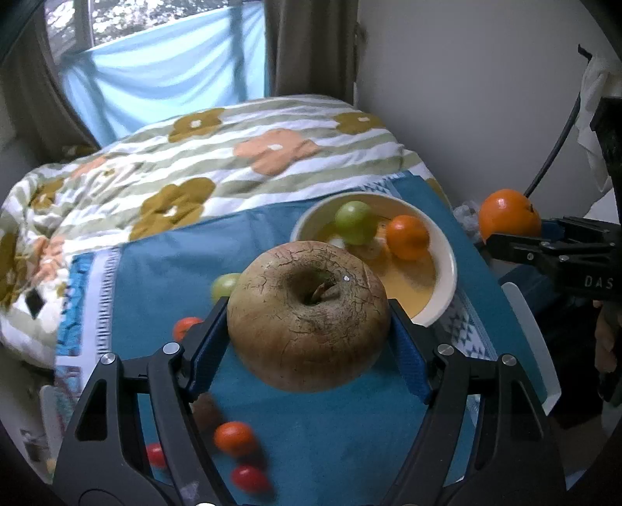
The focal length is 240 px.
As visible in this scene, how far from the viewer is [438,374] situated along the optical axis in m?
0.062

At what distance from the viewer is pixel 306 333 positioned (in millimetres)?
76

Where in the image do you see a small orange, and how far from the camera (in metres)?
[407,237], 0.256 metres

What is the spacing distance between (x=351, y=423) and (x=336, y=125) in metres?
0.962

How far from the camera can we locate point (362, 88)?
1.163 metres

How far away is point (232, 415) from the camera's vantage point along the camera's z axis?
0.173m

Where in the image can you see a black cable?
(551, 155)

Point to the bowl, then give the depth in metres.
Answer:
(447,268), 0.255 metres

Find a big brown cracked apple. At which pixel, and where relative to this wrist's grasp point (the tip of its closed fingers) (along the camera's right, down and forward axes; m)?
[309,315], offset (0.000, -0.007, -0.050)

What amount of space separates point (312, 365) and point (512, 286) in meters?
0.310

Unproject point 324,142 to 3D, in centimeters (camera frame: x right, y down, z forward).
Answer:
(5.4, -34.2, 81.4)

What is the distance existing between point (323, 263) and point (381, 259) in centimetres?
21.0

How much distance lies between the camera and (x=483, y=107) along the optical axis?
55.5 cm

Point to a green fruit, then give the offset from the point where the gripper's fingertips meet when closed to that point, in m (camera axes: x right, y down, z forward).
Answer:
(353, 222), offset (0.051, -0.052, 0.139)

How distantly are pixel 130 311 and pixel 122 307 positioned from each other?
0.017 meters

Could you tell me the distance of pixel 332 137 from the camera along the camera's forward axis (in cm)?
83.4

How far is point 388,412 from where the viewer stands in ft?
0.582

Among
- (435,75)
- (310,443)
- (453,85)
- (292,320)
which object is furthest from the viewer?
(435,75)

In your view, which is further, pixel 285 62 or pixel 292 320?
pixel 285 62

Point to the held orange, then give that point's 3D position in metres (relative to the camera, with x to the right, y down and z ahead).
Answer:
[507, 214], at (0.138, -0.016, 0.124)

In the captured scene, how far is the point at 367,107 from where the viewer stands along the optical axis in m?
1.198

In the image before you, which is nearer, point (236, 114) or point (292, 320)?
point (292, 320)

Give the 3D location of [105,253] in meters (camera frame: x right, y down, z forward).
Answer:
(-0.329, 0.025, 0.281)
